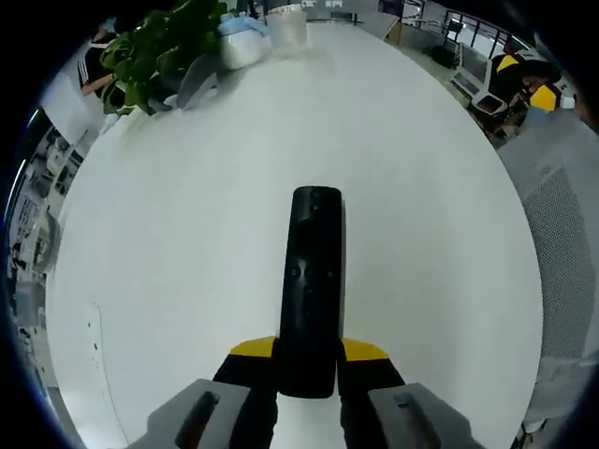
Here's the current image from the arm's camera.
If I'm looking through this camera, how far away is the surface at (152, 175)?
The camera is 19.3 cm from the surface at (152, 175).
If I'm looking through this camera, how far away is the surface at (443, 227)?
The camera is 15.1 cm from the surface at (443, 227).
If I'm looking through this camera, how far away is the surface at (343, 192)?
The camera is 16.6 cm from the surface at (343, 192).
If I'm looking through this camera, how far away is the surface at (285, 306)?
The camera is 11.7 cm from the surface at (285, 306).
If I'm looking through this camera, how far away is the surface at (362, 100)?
The camera is 21.5 cm from the surface at (362, 100).
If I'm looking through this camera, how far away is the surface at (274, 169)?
The camera is 17.8 cm from the surface at (274, 169).
